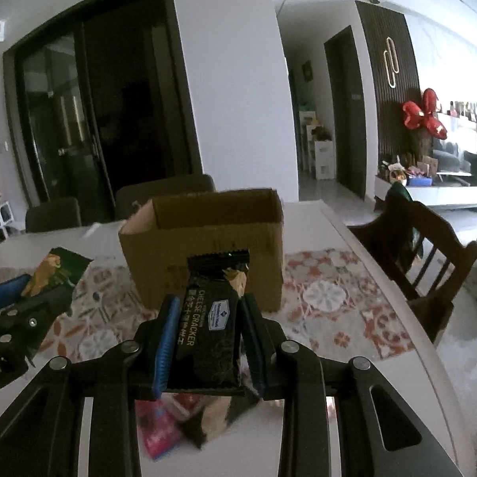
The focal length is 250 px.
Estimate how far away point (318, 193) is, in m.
2.841
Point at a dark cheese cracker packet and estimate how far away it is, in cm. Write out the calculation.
Position in the image: (211, 318)
Edge pixels: (180, 316), (236, 321)
Size in the image = √((236 - 180)² + (321 - 316)²) = 56 px
Real size ≈ 2.5 cm
Depth = focal length × real size / size in the image = 250 × 2.5 / 56 = 11.2 cm
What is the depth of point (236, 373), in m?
0.081
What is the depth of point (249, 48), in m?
1.102
